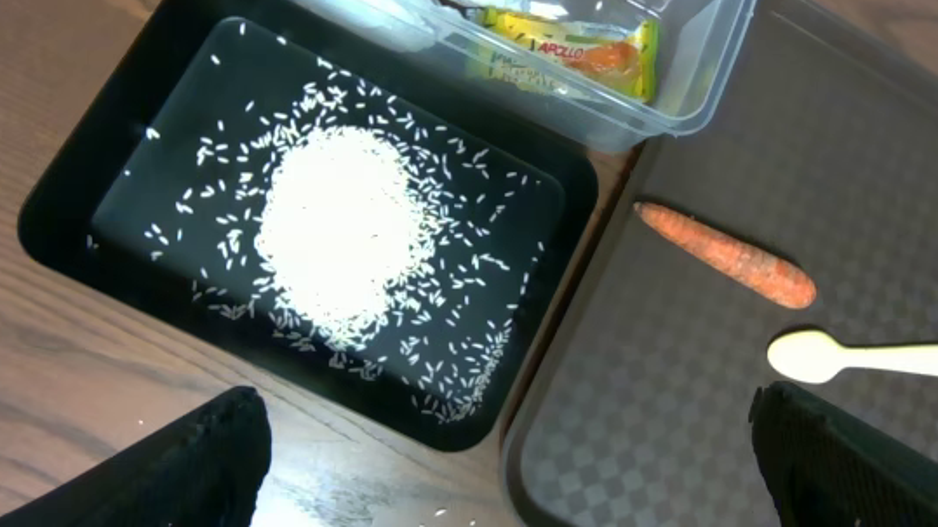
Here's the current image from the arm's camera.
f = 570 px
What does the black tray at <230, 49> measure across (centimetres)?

Approx. 27.8 centimetres.

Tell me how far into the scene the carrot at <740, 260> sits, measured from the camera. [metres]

Approx. 0.377 metres.

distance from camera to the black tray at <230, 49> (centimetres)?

Approx. 35.2 centimetres.

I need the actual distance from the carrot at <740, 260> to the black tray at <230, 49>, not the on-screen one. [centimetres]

Approx. 35.6 centimetres.

